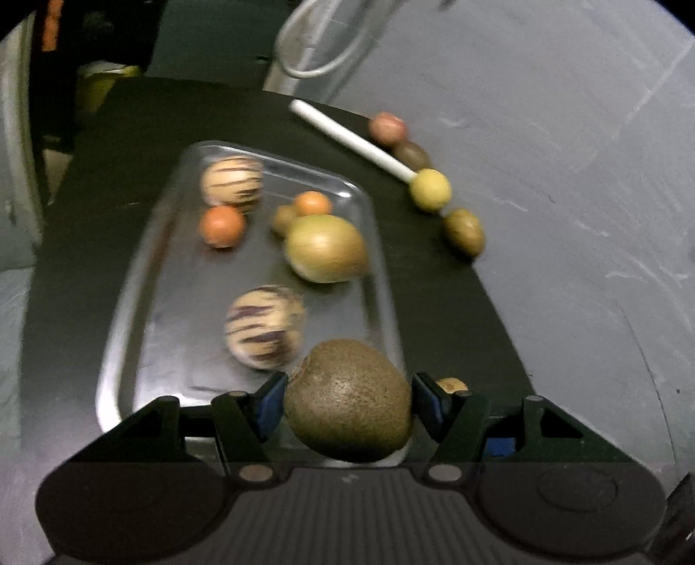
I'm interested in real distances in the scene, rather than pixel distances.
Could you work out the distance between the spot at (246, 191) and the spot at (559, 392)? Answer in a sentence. The segment joining the spot at (246, 191) and the spot at (559, 392) has a length of 389 mm.
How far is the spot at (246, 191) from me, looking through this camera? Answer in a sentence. From the viewpoint of this photo, the spot at (246, 191) is 235 mm away.
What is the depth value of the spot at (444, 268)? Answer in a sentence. Along the camera's viewing axis, the spot at (444, 268) is 377 mm out.
